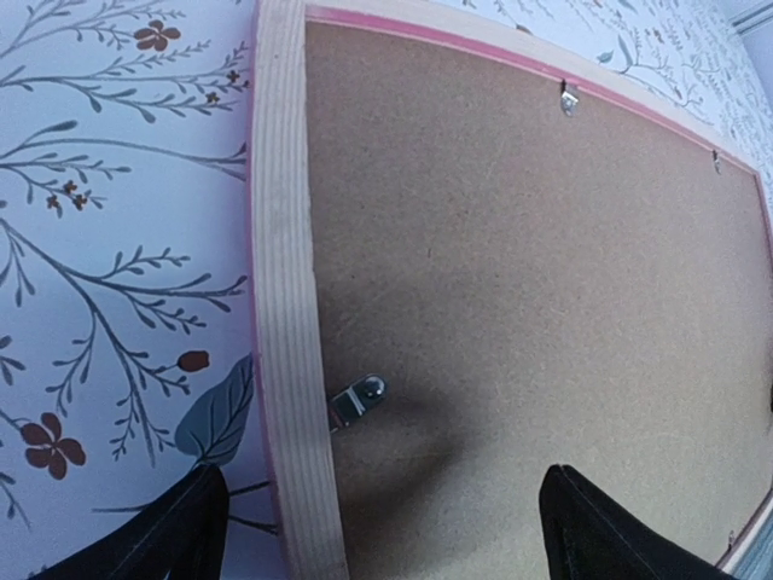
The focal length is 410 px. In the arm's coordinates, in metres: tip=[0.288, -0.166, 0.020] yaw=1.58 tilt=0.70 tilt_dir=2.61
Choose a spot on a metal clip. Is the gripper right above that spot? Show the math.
Metal clip: at (347, 405)
Where the gripper would land: (361, 474)
Error right in the image ≈ -0.005 m
Error up in the image ≈ 0.021 m
Image right, in the arm's axes = (cos(yaw), sin(yaw)) = (cos(1.58), sin(1.58)) = (-0.009, 1.000)
Image up, in the arm's axes = (-sin(yaw), cos(yaw)) = (-1.000, -0.009)
Move = error right · image right + error up · image up = -0.005 · (-0.009, 1.000) + 0.021 · (-1.000, -0.009) = (-0.021, -0.005) m
Target = tip + move = (0.288, -0.166) + (-0.021, -0.005) = (0.267, -0.171) m
Length of the move = √((-0.021)² + (-0.005)²) = 0.022 m
Lined up (within 0.02 m)? 0.022 ≥ 0.02, so no
